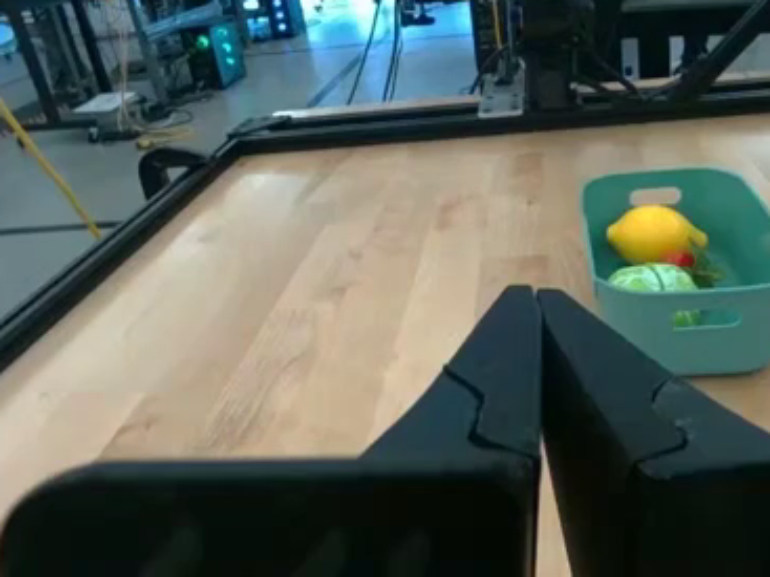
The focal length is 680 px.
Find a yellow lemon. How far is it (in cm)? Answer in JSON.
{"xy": [653, 231], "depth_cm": 41.3}
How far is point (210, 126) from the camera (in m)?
3.456
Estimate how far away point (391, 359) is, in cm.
40.2
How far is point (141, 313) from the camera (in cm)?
47.9
